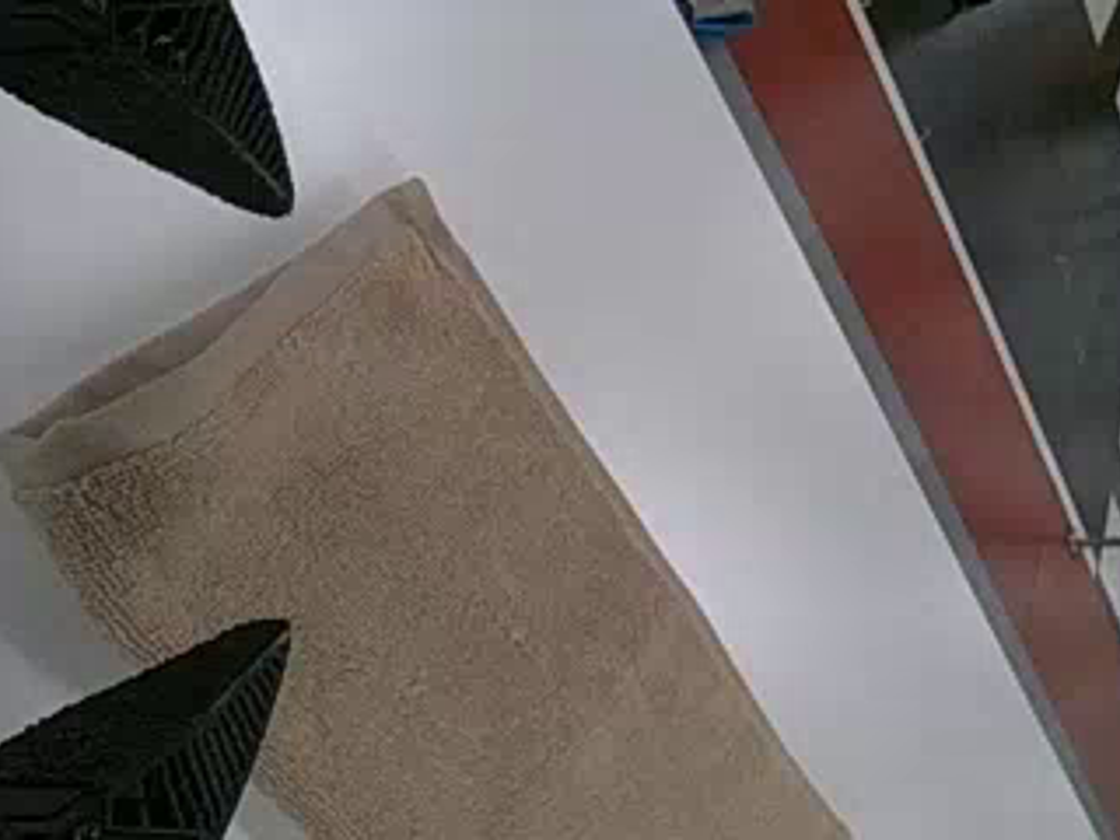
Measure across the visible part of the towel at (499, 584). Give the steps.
True span ≈ 16.6 cm
Edge pixels: (268, 736), (625, 502)
Apparent span = sqrt((625 - 268)^2 + (736 - 502)^2) = 427 px
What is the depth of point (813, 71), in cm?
228.6
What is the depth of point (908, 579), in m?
0.505
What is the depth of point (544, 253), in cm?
32.8
